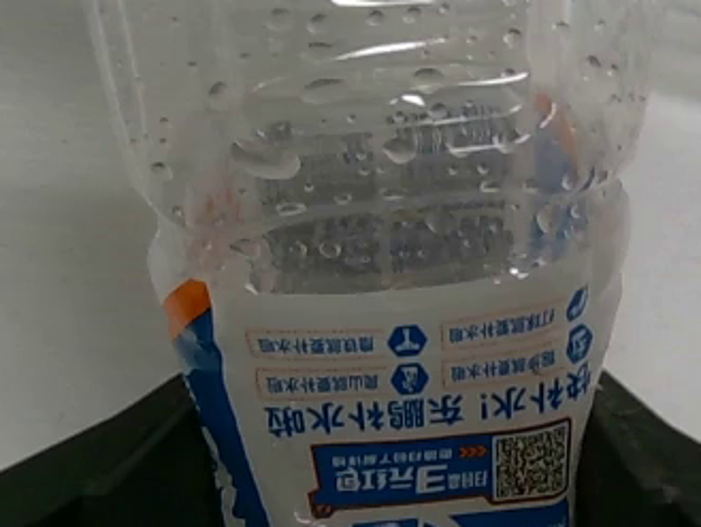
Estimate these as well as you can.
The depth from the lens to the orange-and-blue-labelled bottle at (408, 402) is 10.4 cm.
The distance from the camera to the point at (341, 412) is 10.5 cm.
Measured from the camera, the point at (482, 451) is 10.6 cm away.
